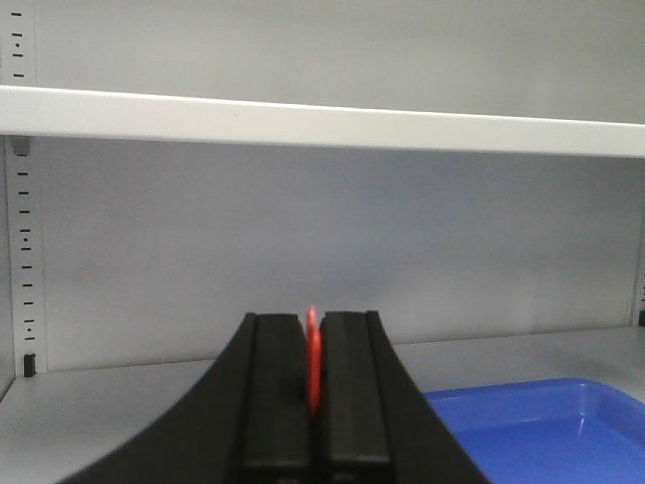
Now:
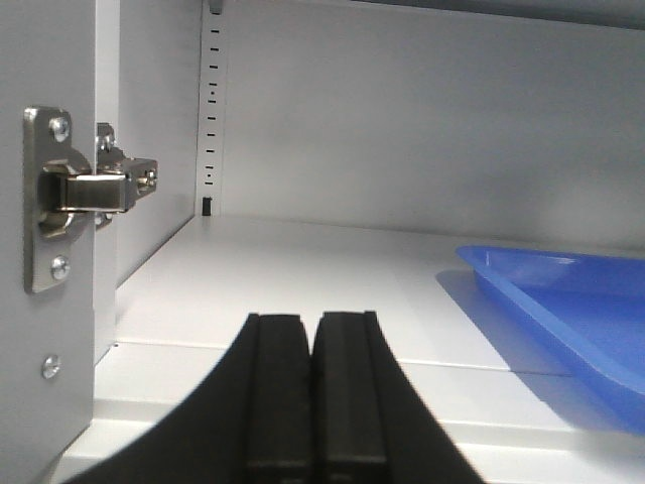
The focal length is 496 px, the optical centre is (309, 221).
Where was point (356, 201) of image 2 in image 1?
[203, 331]
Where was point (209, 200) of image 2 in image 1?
[31, 357]
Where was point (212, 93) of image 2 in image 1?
[25, 240]
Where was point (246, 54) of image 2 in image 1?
[63, 195]
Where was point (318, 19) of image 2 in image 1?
[144, 154]
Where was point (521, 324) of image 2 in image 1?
out of view
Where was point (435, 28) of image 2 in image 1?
[267, 156]
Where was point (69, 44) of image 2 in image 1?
out of view
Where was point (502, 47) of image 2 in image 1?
[332, 170]
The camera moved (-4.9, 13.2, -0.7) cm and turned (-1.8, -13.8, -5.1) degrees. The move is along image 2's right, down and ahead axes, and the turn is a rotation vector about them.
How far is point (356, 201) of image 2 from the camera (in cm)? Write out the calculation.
In image 1: (203, 331)
Lens distortion: small
Without the rotation = (203, 331) rotated by (1.8, 13.8, 5.1) degrees = (316, 308)
Disparity in y = 308 - 201 = 107 px
Pixels from centre = 308 - 221 = 87 px
Depth = (focal length × move down - pixels from centre × move ahead) / disparity = (496 × 13.2 - 87 × (-0.7)) / 107 = (6547.2 - (-60.9)) / 107 = 6608.1 / 107 = 61.8 cm
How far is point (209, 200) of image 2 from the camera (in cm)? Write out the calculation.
In image 1: (31, 357)
Lens distortion: small
Without the rotation = (31, 357) rotated by (1.8, 13.8, 5.1) degrees = (164, 310)
Disparity in y = 310 - 200 = 110 px
Pixels from centre = 310 - 221 = 89 px
Depth = (focal length × move down - pixels from centre × move ahead) / disparity = (496 × 13.2 - 89 × (-0.7)) / 110 = (6547.2 - (-62.3)) / 110 = 6609.5 / 110 = 60.1 cm
